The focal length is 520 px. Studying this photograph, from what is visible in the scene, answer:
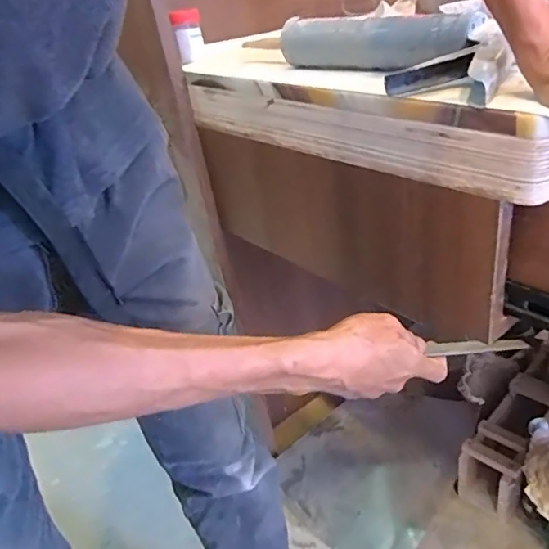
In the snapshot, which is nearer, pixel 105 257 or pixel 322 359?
pixel 322 359

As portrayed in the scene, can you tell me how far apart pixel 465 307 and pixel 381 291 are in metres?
0.113

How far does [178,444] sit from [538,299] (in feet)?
1.324

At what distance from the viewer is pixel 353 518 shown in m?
0.932

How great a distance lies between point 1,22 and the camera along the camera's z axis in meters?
0.248

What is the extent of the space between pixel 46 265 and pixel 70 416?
167 mm

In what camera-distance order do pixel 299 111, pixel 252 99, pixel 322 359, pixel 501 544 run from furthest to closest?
pixel 501 544, pixel 252 99, pixel 299 111, pixel 322 359

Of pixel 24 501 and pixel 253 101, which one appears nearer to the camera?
pixel 24 501

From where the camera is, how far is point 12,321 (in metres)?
0.320

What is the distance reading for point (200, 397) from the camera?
0.350 meters

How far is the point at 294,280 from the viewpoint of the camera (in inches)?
42.19

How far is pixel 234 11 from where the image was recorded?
83.3cm

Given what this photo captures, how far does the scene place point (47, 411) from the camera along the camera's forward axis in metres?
0.307

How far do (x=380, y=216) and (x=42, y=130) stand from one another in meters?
0.312

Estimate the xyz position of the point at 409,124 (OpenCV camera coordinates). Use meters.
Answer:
(0.120, -0.132, 0.446)

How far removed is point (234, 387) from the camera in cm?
35.3

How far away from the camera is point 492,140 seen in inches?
15.16

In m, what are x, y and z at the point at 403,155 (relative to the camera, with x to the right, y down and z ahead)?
(0.120, -0.109, 0.465)

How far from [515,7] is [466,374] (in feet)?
3.031

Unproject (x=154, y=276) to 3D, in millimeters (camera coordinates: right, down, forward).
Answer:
(-110, 3, 500)

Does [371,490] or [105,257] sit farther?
[371,490]

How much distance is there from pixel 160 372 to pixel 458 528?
81.0 centimetres

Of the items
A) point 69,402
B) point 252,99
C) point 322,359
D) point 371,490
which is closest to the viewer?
point 69,402
